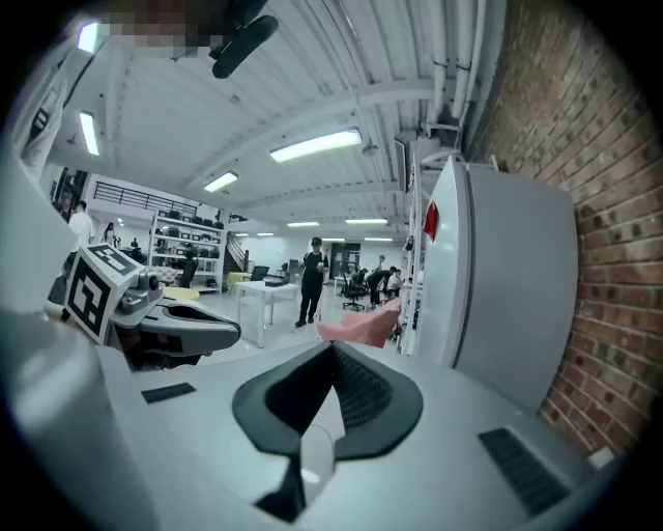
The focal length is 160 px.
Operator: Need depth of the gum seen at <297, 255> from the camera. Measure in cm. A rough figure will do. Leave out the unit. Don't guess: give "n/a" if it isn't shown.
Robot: n/a
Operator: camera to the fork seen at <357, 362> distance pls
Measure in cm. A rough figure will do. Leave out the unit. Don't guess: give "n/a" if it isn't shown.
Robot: n/a
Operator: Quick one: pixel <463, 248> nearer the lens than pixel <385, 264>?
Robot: Yes.
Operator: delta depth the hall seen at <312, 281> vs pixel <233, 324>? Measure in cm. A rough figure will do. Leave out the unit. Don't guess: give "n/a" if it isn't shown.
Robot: 251
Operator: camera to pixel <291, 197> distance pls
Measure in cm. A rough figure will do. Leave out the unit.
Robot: 358
